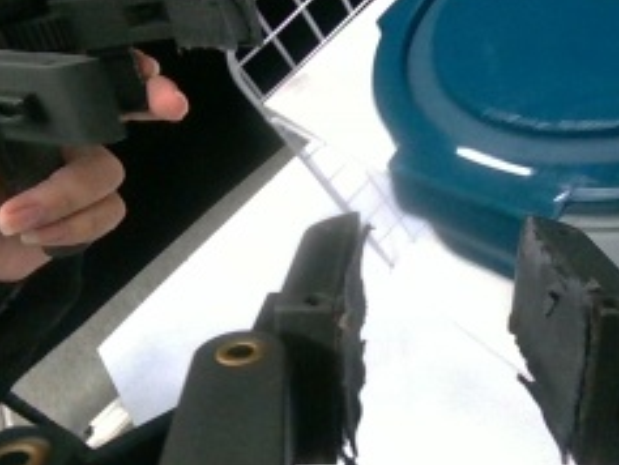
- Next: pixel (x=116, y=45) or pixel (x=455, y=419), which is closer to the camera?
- Pixel (x=116, y=45).
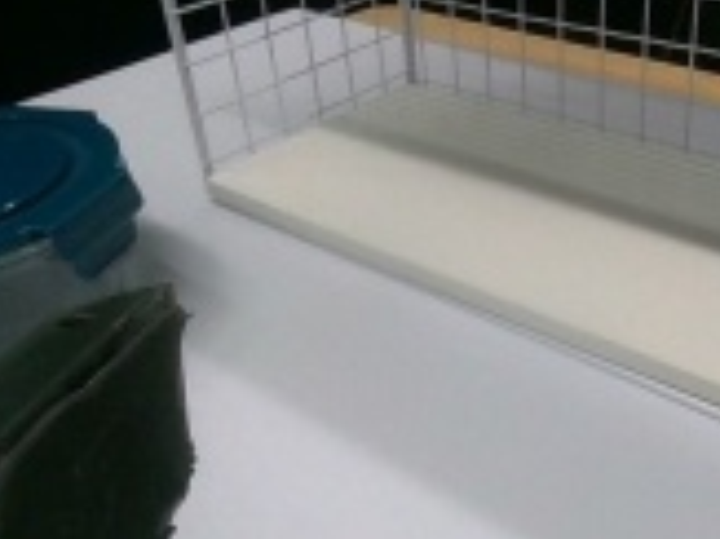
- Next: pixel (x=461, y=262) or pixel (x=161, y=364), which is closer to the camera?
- Pixel (x=161, y=364).
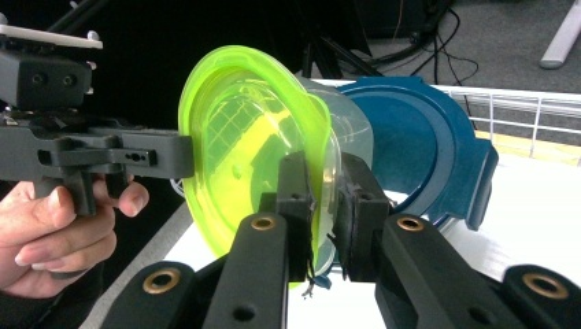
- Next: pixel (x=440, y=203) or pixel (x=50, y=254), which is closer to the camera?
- Pixel (x=440, y=203).
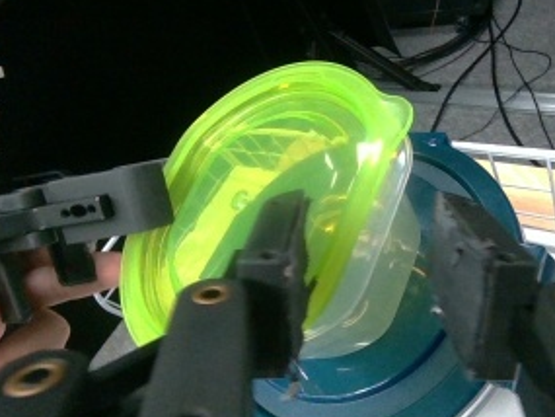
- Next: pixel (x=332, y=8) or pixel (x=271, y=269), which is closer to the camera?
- Pixel (x=271, y=269).
